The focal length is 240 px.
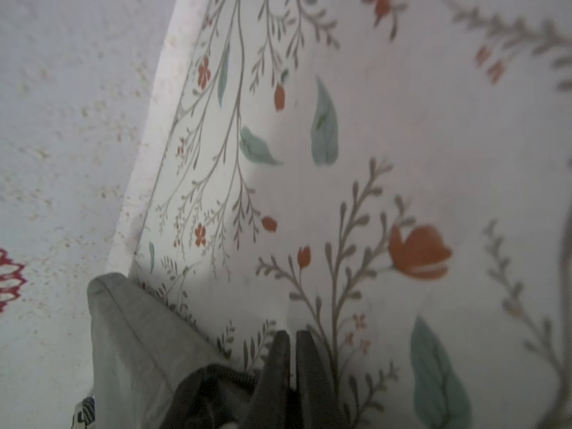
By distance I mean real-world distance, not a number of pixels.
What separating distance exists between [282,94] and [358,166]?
4.8cm

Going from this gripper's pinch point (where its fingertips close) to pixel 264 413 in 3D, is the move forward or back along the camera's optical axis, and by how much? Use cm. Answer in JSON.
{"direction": "back", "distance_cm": 3.4}

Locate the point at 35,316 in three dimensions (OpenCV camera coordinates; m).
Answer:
(-0.320, 0.122, 0.318)

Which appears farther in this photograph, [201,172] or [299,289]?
[201,172]

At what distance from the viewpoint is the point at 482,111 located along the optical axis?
0.058 metres

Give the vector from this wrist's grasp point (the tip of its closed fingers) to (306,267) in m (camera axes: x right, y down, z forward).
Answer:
(0.005, -0.029, 0.002)

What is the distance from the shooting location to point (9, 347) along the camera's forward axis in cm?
33.1

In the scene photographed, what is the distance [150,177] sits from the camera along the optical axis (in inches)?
10.06

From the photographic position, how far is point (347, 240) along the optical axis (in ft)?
0.279

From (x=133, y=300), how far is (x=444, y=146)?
0.225 m

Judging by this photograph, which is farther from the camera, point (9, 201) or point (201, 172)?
point (9, 201)

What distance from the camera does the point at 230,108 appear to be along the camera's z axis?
0.130m

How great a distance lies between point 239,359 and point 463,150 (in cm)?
13.4

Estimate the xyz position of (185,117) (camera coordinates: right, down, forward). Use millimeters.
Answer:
(-69, -62, 167)

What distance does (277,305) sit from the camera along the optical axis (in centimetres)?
11.1

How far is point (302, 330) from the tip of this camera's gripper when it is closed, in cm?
0.7

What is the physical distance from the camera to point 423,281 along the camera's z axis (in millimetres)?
69

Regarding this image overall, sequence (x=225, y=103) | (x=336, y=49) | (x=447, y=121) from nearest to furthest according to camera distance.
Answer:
1. (x=447, y=121)
2. (x=336, y=49)
3. (x=225, y=103)

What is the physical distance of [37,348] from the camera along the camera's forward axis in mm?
361

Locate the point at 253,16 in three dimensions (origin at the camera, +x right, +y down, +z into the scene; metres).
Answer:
(-0.015, -0.089, 0.115)

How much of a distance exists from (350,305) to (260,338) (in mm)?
55

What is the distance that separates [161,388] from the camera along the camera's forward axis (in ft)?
0.385

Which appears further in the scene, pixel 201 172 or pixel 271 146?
pixel 201 172

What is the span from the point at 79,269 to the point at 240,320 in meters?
0.285

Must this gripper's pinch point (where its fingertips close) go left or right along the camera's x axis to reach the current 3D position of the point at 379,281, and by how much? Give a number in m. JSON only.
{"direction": "right", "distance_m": 0.027}

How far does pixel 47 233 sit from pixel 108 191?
0.234ft

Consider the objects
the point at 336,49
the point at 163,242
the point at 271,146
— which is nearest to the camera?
the point at 336,49
